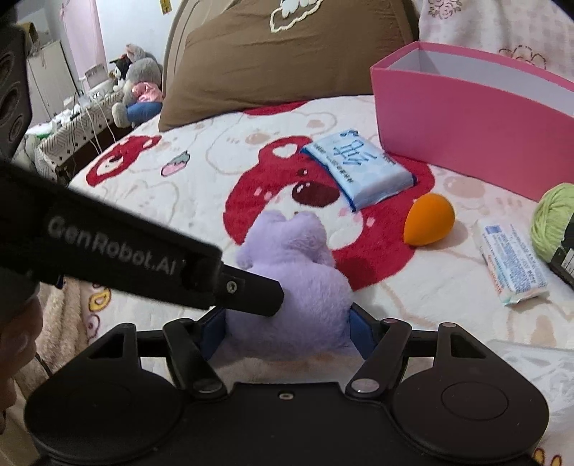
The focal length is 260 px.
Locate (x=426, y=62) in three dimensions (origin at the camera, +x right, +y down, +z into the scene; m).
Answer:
(0.228, -0.300, 0.312)

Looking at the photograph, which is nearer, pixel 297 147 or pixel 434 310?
pixel 434 310

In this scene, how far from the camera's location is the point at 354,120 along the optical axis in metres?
0.37

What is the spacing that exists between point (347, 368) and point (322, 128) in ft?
1.11

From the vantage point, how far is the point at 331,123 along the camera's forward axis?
378 millimetres

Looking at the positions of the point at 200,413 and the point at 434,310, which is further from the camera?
the point at 434,310

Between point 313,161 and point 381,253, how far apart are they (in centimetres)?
16.6

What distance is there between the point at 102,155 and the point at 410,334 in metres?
0.86

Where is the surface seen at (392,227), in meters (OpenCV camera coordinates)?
(0.097, -0.018, 0.230)

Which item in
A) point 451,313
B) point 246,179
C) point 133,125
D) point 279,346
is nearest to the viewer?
point 279,346

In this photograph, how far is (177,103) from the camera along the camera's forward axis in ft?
1.84

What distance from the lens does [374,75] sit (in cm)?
22.6

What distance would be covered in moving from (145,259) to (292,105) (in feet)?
1.60

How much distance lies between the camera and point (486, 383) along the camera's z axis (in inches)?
1.82

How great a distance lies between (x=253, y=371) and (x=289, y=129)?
0.37 m

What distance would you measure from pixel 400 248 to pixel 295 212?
4.41 inches

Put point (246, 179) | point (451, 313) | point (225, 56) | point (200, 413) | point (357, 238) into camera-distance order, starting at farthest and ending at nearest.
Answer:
point (225, 56) > point (246, 179) > point (357, 238) > point (451, 313) > point (200, 413)

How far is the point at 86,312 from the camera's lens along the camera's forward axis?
231mm

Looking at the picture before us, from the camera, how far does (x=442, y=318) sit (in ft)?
0.53

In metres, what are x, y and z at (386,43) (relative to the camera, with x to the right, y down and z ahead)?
(0.173, -0.350, 0.336)

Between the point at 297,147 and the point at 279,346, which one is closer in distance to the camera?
the point at 279,346

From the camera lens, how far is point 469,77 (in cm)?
27.9

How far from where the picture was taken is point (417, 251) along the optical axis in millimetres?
206
